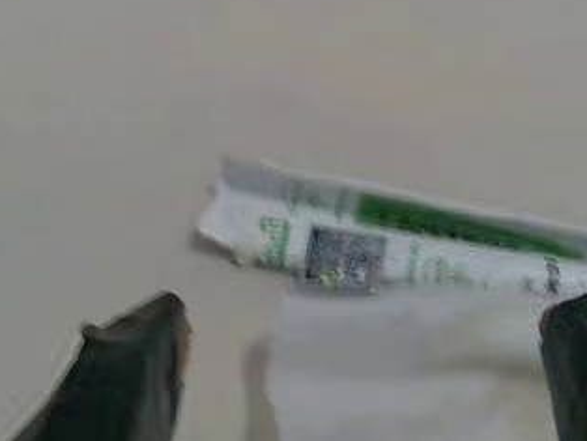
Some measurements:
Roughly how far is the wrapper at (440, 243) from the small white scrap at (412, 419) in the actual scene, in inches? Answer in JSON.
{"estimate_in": 2.5}

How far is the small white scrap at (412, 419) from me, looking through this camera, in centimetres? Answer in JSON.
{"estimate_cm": 18.5}

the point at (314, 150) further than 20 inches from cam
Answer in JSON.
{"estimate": false}

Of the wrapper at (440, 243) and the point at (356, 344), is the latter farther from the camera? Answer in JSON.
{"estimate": false}

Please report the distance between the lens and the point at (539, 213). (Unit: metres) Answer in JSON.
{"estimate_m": 0.255}

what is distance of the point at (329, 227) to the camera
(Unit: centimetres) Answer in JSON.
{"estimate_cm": 23.2}

